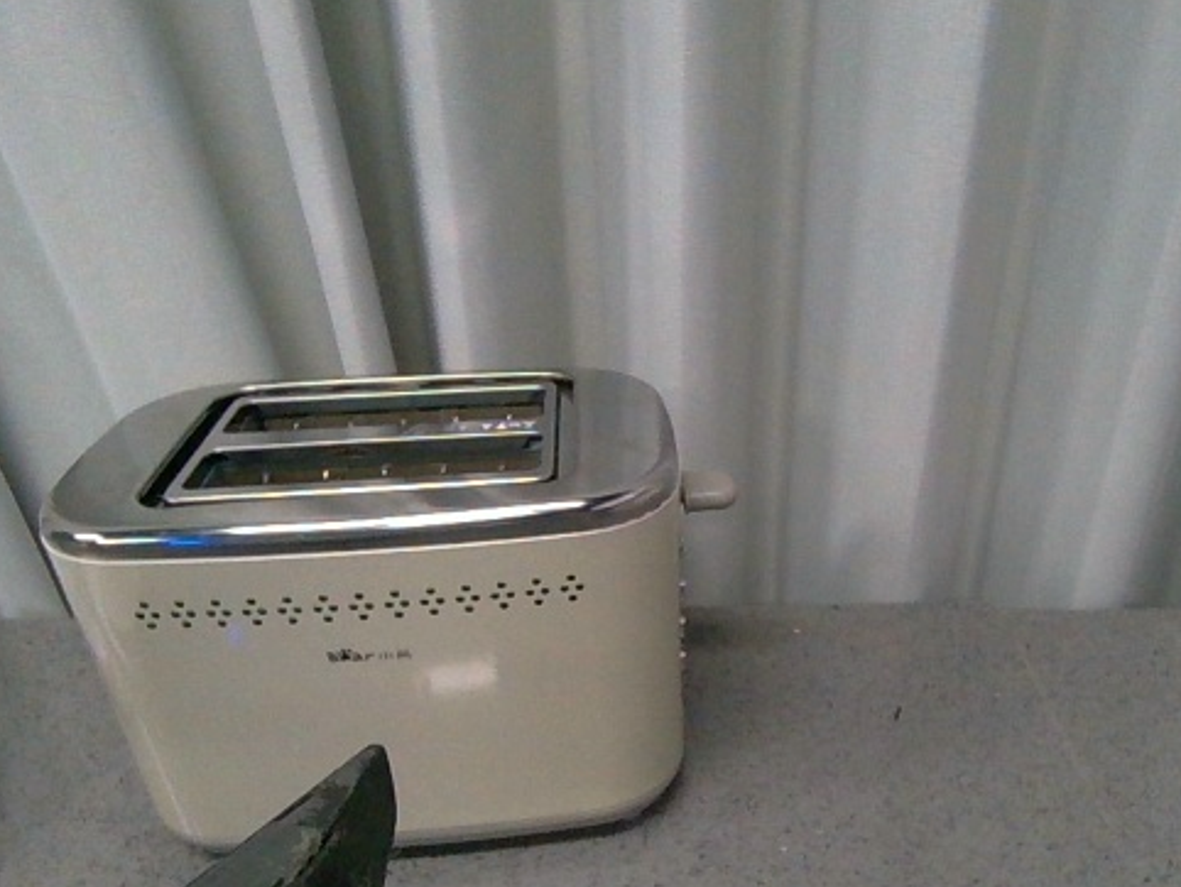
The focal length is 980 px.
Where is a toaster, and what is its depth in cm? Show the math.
Position in the image: (425, 567)
Edge pixels: (81, 626), (679, 597)
Size in the image = √((679 - 81)² + (626 - 597)²) = 599 px
Actual size ≈ 23.2 cm
Distance = focal length × actual size / size in the image = 980 × 23.2 / 599 = 38.0 cm
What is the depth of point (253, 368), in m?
0.550
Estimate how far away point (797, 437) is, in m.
0.616
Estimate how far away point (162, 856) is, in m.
0.450
